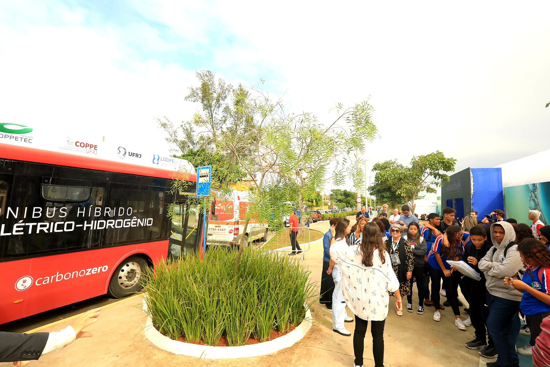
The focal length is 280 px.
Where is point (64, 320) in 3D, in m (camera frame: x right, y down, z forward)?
(-3.46, 2.26, 4.66)

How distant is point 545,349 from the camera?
5.28 feet

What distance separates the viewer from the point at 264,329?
12.2 feet

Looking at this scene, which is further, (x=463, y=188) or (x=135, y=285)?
(x=463, y=188)

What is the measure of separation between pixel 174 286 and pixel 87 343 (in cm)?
135

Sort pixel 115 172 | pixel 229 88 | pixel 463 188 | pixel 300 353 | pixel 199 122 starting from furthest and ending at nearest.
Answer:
pixel 229 88 → pixel 463 188 → pixel 115 172 → pixel 199 122 → pixel 300 353

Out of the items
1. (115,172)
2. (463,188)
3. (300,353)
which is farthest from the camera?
(463,188)

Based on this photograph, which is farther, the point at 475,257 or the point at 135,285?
the point at 135,285

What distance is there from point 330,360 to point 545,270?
246cm

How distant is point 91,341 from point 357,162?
449 cm

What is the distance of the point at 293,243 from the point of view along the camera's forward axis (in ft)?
35.0

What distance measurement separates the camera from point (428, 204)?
33.2m

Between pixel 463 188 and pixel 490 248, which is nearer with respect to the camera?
pixel 490 248

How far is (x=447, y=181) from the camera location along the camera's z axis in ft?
60.3

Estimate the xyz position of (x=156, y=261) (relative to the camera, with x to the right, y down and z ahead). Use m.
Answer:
(-2.59, 1.70, 6.18)

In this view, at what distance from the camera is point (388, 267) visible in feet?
10.5

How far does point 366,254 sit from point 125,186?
15.9 feet

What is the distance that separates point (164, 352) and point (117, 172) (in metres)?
3.57

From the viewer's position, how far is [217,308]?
3.67 m

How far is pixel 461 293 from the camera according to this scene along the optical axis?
6631 millimetres

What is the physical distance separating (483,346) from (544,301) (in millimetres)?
1641

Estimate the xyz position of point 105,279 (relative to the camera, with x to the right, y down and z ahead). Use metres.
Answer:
(-3.20, 1.80, 5.34)

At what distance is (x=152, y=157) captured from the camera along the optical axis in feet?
21.4
